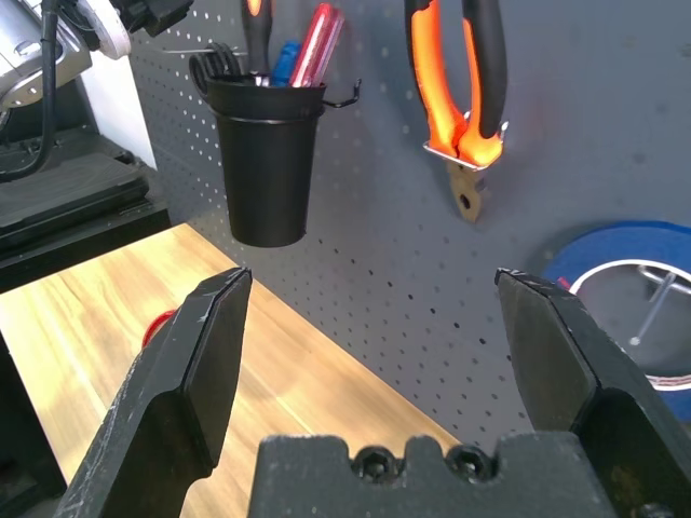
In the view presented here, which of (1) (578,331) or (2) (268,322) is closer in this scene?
(1) (578,331)

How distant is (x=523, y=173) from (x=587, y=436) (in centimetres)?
21.2

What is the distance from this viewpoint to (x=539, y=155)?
0.831ft

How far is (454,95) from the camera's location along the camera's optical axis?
27.7 cm

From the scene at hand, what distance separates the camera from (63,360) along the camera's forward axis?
0.488 m

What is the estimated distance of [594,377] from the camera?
0.256 feet

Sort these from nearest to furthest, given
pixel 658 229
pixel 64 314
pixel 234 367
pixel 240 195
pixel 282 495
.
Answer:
1. pixel 282 495
2. pixel 234 367
3. pixel 658 229
4. pixel 240 195
5. pixel 64 314

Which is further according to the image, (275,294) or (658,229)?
(275,294)

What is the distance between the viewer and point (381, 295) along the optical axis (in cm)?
41.8

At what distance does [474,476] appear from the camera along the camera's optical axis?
0.186 ft

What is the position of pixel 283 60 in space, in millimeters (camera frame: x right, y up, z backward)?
(-44, 148, -324)

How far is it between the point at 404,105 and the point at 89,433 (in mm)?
421

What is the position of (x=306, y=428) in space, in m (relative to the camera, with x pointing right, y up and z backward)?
(-0.035, -0.173, -0.428)

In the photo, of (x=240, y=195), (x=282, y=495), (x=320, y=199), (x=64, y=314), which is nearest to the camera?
(x=282, y=495)

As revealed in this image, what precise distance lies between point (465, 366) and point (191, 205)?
0.500m

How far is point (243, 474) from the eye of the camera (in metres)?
0.388

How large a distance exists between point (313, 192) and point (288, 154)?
0.134 meters

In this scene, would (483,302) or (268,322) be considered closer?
(483,302)

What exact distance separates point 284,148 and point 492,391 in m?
0.258

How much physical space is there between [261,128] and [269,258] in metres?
0.291

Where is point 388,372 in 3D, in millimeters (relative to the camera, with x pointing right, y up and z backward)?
(51, -126, -463)

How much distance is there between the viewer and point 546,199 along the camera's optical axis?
0.260 meters

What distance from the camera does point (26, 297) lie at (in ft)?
1.891
